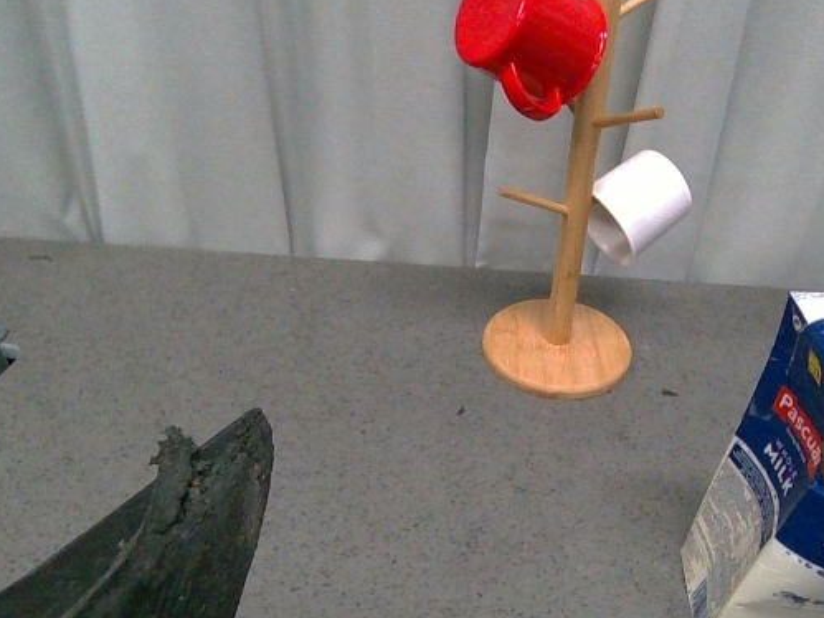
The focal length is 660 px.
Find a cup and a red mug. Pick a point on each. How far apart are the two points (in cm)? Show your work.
Cup: at (641, 197), depth ≈ 50.0 cm
Red mug: at (527, 30), depth ≈ 37.7 cm
Offset in the image plane ≈ 12.1 cm
Depth offset = 50.0 - 37.7 = 12.3 cm
Straight-line distance = √(offset in the image plane² + depth offset²) = √(12.1² + 12.3²) = 17.3 cm
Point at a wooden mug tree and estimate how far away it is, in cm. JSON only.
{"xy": [554, 346], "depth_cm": 57.6}
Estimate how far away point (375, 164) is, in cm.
64.6
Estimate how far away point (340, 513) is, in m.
0.43
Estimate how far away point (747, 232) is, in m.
0.68
